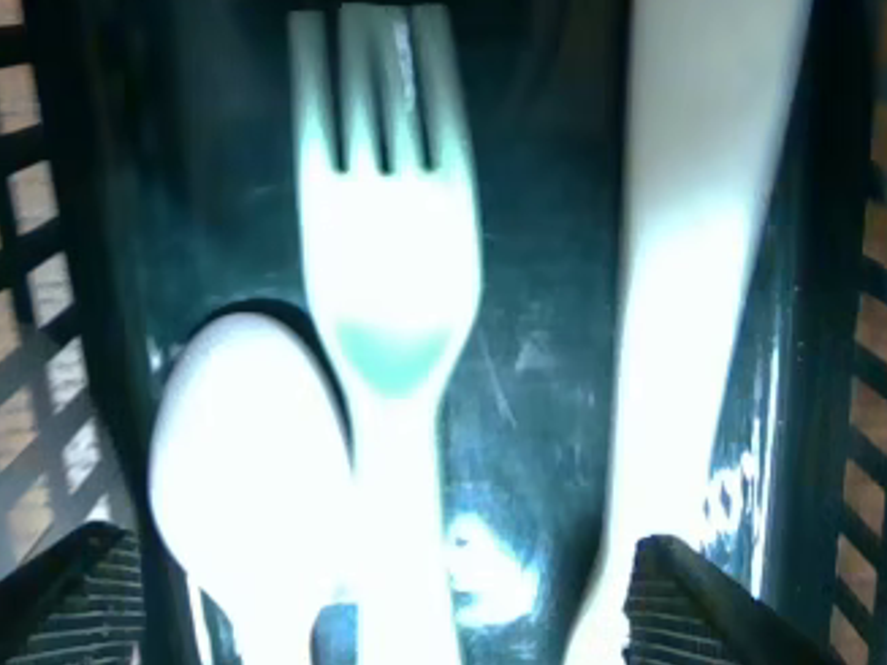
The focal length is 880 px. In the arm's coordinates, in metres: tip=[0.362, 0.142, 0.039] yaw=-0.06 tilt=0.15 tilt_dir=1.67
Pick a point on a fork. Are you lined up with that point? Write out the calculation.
Fork: pixel (389, 199)
Spot straight below the gripper: (384, 435)
Gap right in the picture ≈ 0.000 m
Gap up in the picture ≈ 0.036 m
Picture right, in the arm's axes = (cos(yaw), sin(yaw)) = (cos(-0.06), sin(-0.06)) = (0.998, -0.060)
Picture up, in the arm's axes = (-sin(yaw), cos(yaw)) = (0.060, 0.998)
Move = gap right × picture right + gap up × picture up = 0.000 × (0.998, -0.060) + 0.036 × (0.060, 0.998) = (0.002, 0.036) m
Goal = tip + move = (0.362, 0.142) + (0.002, 0.036) = (0.364, 0.178) m
Length of the move = √(0.002² + 0.036²) = 0.036 m
Lined up (within 0.02 m)? 0.036 ≥ 0.02, so no
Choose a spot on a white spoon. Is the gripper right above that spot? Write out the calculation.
White spoon: pixel (250, 460)
Spot straight below the gripper: (384, 435)
Gap right in the picture ≈ -0.020 m
Gap up in the picture ≈ -0.003 m
Picture right, in the arm's axes = (cos(yaw), sin(yaw)) = (cos(-0.06), sin(-0.06)) = (0.998, -0.060)
Picture up, in the arm's axes = (-sin(yaw), cos(yaw)) = (0.060, 0.998)
Move = gap right × picture right + gap up × picture up = -0.020 × (0.998, -0.060) + (-0.003) × (0.060, 0.998) = (-0.020, -0.002) m
Goal = tip + move = (0.362, 0.142) + (-0.020, -0.002) = (0.342, 0.140) m
Length of the move = √((-0.020)² + (-0.002)²) = 0.02010 m
Lined up (within 0.02 m)? 0.02010 ≥ 0.02, so no
